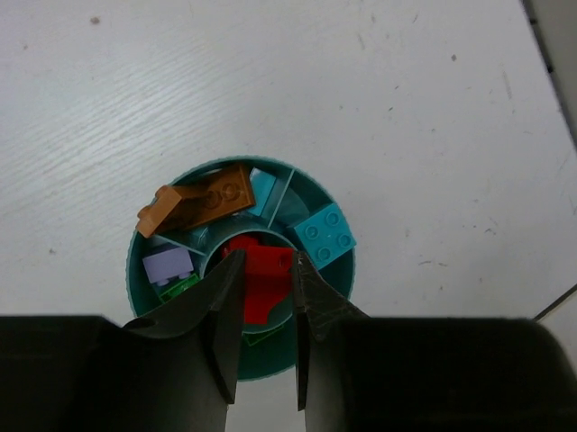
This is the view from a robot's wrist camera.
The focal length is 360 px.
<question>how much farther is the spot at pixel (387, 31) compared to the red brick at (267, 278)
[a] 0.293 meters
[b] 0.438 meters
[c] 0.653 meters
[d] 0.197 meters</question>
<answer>d</answer>
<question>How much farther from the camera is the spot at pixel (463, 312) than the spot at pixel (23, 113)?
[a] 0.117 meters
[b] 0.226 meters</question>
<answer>a</answer>
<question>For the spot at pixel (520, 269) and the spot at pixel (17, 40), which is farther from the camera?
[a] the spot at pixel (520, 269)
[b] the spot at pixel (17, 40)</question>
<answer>a</answer>
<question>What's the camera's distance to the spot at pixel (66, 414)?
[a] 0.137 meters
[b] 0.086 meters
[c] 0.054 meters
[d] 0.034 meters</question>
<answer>d</answer>
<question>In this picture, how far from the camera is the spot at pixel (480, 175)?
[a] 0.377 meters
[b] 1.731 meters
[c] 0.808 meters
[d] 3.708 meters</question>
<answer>a</answer>
